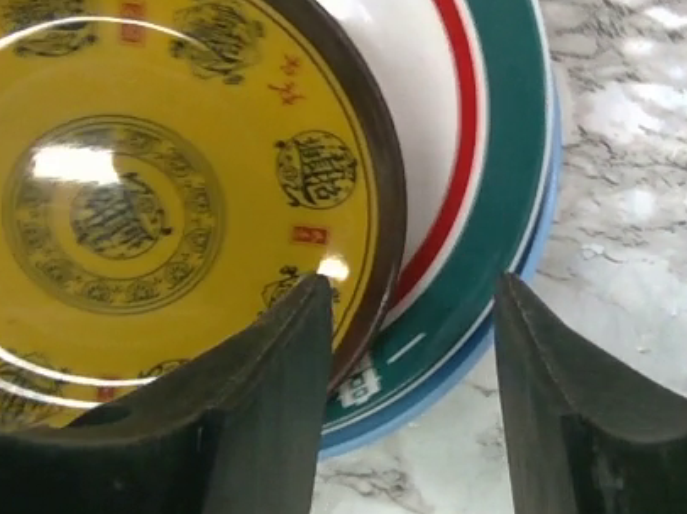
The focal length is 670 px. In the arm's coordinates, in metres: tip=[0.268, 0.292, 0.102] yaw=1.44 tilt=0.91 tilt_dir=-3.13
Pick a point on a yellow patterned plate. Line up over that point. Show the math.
Yellow patterned plate: at (148, 139)
Going straight down, the gripper lands at: (447, 274)
Offset right in the picture ≈ -0.085 m
Offset up in the picture ≈ 0.040 m
Picture right, in the arm's axes = (cos(yaw), sin(yaw)) = (cos(1.44), sin(1.44)) = (0.130, 0.991)
Picture up, in the arm's axes = (-sin(yaw), cos(yaw)) = (-0.991, 0.130)
Move = offset right × picture right + offset up × picture up = -0.085 × (0.130, 0.991) + 0.040 × (-0.991, 0.130) = (-0.051, -0.079) m
Goal = tip + move = (0.268, 0.292) + (-0.051, -0.079) = (0.217, 0.213) m
Length of the move = √((-0.051)² + (-0.079)²) = 0.094 m
Already lined up (within 0.02 m)? 0.094 ≥ 0.02, so no
